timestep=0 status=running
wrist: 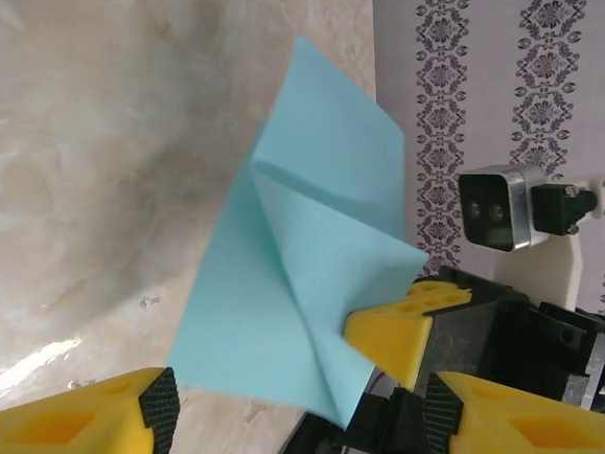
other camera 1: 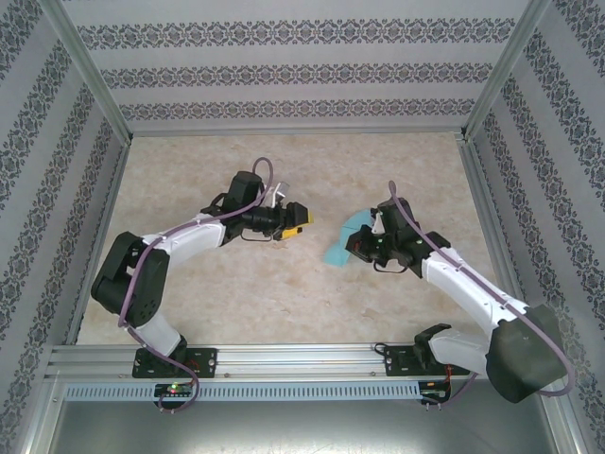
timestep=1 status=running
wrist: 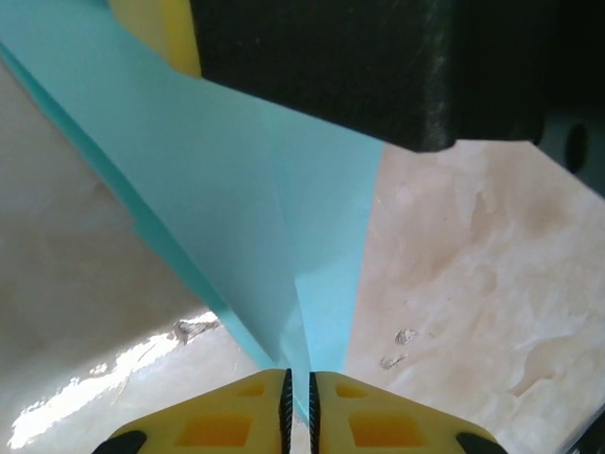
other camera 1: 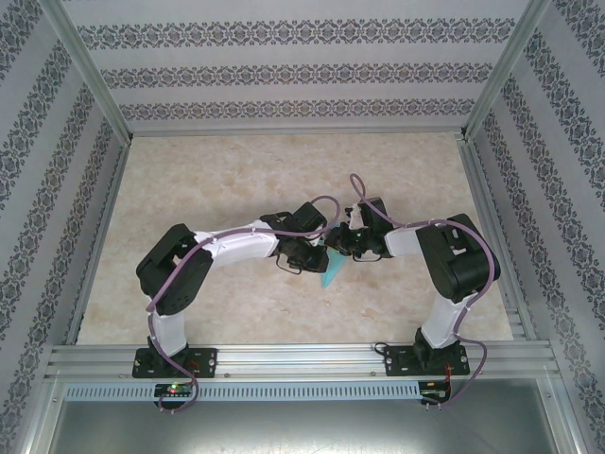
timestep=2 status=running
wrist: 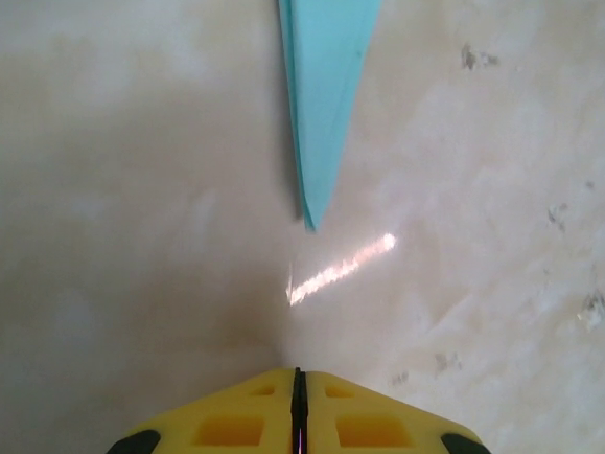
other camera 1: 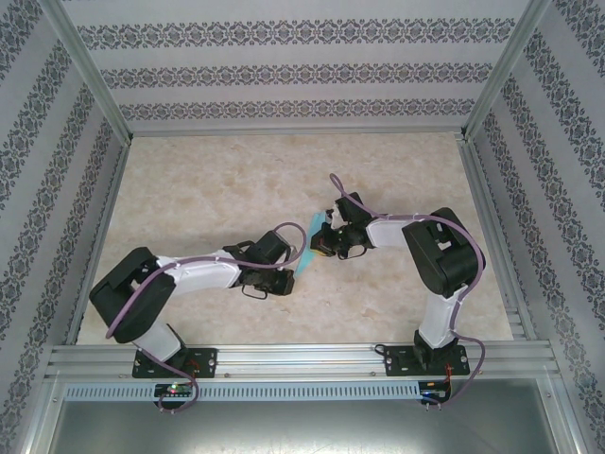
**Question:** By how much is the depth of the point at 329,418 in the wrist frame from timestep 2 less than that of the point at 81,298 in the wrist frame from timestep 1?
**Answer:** 3.1 cm

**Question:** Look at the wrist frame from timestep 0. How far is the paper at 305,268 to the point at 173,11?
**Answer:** Roughly 17.0 cm

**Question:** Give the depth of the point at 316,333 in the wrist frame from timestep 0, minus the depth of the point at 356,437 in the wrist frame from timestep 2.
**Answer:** 11.9 cm

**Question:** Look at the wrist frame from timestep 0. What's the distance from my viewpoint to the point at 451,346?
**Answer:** Roughly 18.4 cm

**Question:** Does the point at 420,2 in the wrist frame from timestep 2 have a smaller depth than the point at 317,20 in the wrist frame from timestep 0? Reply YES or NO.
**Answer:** YES

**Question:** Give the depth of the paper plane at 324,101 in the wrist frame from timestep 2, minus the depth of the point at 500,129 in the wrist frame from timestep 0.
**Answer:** -49.8 cm

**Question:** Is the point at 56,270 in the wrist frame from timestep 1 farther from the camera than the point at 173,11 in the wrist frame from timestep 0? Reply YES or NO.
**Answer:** NO

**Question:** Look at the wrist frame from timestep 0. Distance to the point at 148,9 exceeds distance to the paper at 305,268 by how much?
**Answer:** Roughly 4.0 cm

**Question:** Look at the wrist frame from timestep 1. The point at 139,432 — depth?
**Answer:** Roughly 6.2 cm

